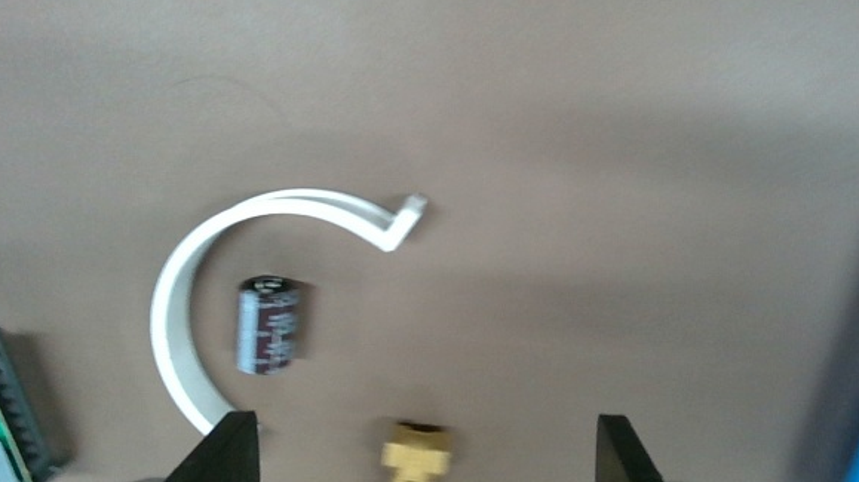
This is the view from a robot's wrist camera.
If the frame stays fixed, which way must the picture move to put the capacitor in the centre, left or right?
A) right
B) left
A
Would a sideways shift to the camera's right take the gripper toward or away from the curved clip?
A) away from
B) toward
A
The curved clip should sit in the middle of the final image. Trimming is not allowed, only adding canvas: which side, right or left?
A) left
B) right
A
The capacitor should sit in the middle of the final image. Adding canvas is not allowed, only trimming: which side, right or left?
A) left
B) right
B
